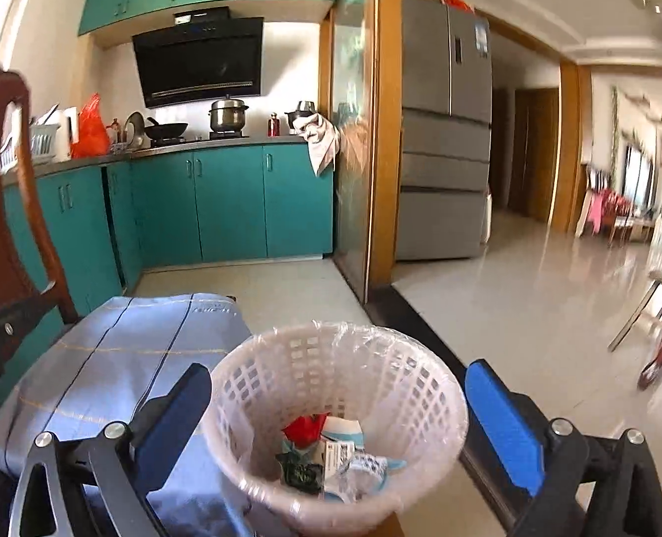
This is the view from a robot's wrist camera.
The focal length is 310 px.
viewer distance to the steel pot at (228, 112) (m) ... 1.63
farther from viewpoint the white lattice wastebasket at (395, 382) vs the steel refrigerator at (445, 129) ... steel refrigerator
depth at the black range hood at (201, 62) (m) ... 1.54
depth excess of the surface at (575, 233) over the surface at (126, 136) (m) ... 1.49
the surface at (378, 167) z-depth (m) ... 1.29
